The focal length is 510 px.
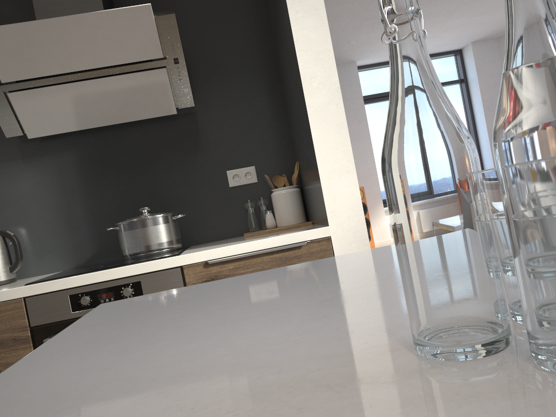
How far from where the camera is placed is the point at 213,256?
1.99m

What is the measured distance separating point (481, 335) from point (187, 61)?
8.14 feet

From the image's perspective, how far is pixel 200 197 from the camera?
2.58 metres

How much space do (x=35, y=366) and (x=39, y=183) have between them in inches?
86.3

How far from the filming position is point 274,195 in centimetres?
249

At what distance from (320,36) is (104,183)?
1.28m

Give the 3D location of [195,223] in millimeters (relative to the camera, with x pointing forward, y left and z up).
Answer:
(2576, 417, -77)

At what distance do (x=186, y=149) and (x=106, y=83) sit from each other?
48cm

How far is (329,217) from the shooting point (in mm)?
2032

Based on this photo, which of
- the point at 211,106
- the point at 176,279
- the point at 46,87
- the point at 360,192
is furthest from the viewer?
the point at 360,192

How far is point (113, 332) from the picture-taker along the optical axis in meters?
0.65

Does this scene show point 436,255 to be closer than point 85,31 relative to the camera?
Yes

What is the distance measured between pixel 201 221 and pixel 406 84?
2.30 m

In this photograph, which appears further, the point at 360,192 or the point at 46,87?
the point at 360,192

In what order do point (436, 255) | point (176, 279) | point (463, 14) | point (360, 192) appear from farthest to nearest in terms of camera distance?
point (360, 192)
point (463, 14)
point (176, 279)
point (436, 255)

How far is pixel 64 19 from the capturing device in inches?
84.2

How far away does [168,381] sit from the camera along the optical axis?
1.32ft

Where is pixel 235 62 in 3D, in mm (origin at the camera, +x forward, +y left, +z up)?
(2605, 218, 749)

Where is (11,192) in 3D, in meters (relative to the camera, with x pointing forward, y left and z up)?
(2.50, 1.30, 0.08)

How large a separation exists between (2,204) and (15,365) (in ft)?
7.23

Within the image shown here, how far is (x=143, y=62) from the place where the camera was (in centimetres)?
233

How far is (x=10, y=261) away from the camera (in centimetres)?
234

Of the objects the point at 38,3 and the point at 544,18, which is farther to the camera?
the point at 38,3
